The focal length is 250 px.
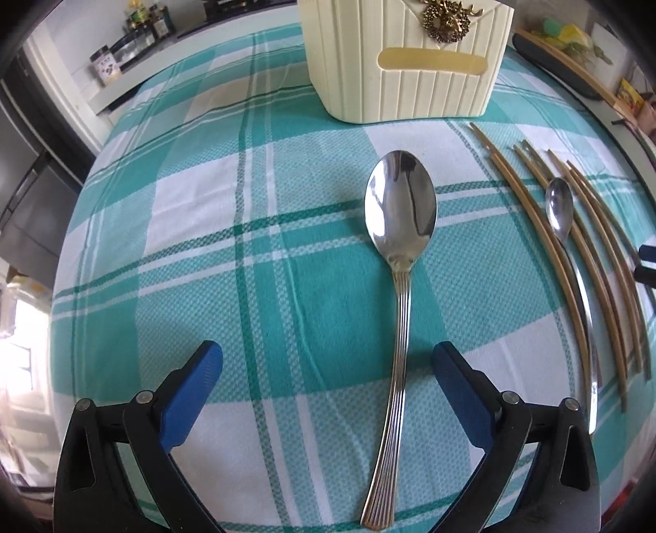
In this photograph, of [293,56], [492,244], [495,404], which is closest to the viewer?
[495,404]

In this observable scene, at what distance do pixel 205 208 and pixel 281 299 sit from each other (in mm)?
87

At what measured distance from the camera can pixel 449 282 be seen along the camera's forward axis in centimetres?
12.2

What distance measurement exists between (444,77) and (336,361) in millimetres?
209

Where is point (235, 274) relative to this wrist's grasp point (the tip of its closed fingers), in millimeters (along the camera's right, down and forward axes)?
(-50, -33, 4)

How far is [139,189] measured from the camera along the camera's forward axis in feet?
0.58

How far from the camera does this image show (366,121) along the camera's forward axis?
172 millimetres

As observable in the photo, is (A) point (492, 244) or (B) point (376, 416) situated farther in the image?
(A) point (492, 244)

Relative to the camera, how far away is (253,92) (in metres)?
0.22

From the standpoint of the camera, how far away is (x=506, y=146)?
0.16m

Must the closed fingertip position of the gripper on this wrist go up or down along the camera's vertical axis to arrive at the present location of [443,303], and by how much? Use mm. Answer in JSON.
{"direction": "up", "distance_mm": 19}

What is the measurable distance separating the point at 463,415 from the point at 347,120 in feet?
0.66

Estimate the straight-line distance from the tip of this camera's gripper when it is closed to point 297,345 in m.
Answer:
0.02

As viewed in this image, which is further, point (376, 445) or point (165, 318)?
point (165, 318)

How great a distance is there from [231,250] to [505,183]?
7.70 inches

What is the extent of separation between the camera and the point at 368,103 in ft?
0.51

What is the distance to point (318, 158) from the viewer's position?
0.16m

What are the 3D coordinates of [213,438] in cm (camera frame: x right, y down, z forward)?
(-5.8, 8.6, 10.0)

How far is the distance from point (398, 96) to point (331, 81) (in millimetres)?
51

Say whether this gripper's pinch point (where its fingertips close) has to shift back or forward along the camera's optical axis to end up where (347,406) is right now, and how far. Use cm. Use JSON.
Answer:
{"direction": "back", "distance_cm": 2.6}

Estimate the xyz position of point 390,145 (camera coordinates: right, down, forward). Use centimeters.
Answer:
(4.7, -9.1, 16.3)

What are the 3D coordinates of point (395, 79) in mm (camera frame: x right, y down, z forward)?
(49, -136, 137)

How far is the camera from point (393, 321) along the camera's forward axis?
118 mm

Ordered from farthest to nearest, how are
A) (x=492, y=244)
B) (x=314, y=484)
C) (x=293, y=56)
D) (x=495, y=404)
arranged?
(x=293, y=56), (x=492, y=244), (x=314, y=484), (x=495, y=404)

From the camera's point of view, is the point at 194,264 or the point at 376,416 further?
the point at 194,264

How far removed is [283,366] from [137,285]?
0.384 feet

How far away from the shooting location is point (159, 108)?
0.817 ft
